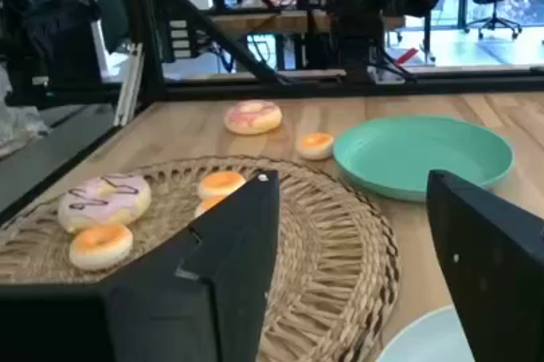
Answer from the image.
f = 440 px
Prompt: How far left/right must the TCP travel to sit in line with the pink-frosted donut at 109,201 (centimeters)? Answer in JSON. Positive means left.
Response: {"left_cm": 20.1}

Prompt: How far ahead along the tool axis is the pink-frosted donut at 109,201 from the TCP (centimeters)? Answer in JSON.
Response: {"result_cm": 24.7}

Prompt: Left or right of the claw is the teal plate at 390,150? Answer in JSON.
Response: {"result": "right"}

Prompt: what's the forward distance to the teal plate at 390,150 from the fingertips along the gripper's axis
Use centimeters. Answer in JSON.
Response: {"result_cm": 39.8}

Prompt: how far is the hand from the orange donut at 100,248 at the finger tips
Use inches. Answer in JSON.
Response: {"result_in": 12.3}

